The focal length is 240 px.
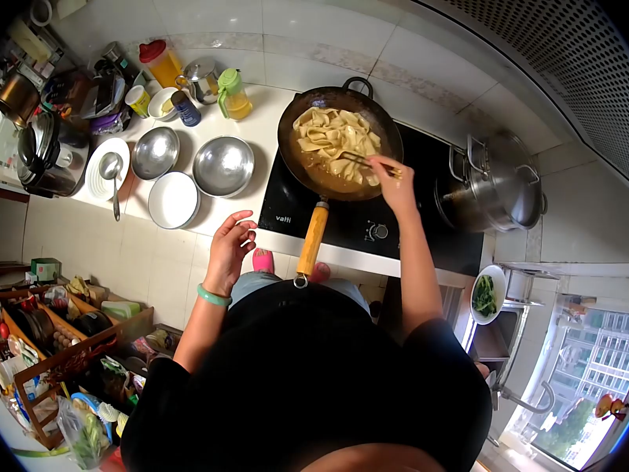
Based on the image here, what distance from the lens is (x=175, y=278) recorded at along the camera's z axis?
4.330ft

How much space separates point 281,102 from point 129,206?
0.597m

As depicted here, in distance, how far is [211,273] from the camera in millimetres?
369

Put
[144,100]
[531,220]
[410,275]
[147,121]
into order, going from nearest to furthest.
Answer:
[410,275] < [531,220] < [144,100] < [147,121]

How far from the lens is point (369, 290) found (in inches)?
59.85

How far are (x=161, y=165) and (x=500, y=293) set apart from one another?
1.230 metres

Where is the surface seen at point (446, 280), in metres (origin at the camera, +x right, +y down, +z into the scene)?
(0.482, 0.161, 0.778)

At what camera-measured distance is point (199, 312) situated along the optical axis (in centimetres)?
36.0

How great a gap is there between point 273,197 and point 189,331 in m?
0.419

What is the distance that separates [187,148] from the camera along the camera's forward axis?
0.616 meters

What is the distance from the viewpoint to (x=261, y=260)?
138.0 cm

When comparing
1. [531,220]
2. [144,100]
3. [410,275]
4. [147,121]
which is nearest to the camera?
[410,275]

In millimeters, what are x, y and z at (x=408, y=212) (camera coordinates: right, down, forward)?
(178, -43, 428)

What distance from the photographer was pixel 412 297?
1.394ft

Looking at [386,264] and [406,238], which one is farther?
[386,264]

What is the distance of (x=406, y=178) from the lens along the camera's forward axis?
41.9 cm

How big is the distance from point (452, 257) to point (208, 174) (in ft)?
2.714

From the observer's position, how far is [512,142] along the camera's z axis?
0.437 m

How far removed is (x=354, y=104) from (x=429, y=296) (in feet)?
1.736

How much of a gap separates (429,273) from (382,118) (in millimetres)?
426

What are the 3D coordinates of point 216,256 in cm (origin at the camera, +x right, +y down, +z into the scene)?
(-16.2, 3.3, 37.4)

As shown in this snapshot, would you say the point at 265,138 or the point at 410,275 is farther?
the point at 265,138

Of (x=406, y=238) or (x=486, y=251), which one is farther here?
(x=486, y=251)
